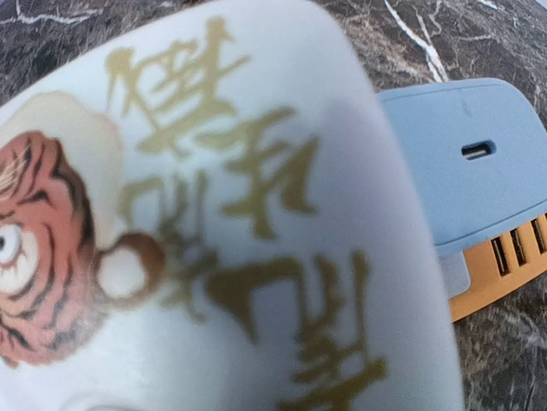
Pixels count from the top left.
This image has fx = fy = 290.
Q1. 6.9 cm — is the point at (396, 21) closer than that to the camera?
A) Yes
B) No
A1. B

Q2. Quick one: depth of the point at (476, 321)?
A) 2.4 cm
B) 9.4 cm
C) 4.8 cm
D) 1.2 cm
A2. B

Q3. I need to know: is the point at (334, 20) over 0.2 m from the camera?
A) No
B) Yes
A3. A

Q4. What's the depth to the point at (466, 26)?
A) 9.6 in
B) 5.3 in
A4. B

